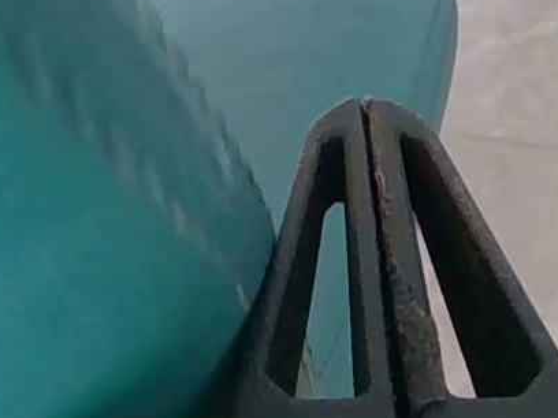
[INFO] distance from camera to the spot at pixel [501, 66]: 1338 millimeters
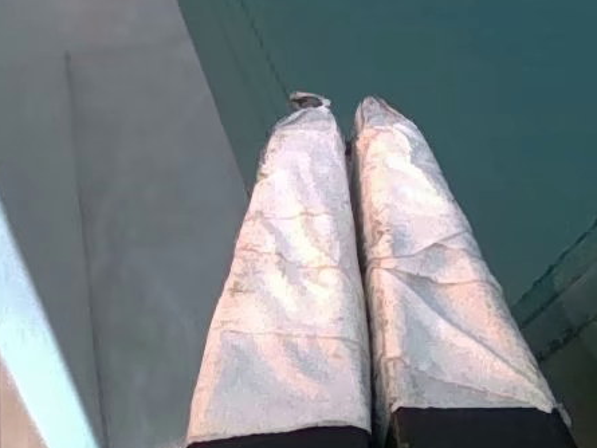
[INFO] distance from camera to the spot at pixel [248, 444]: 78 millimeters
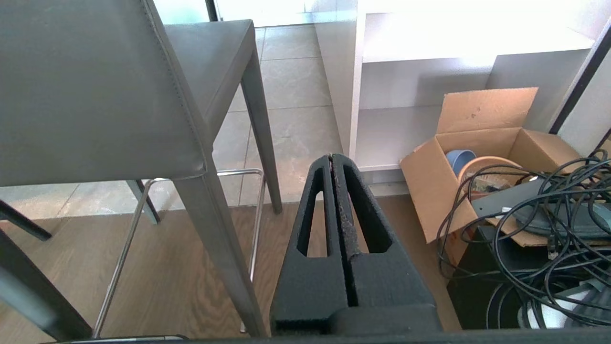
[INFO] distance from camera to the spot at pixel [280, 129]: 1320 millimeters
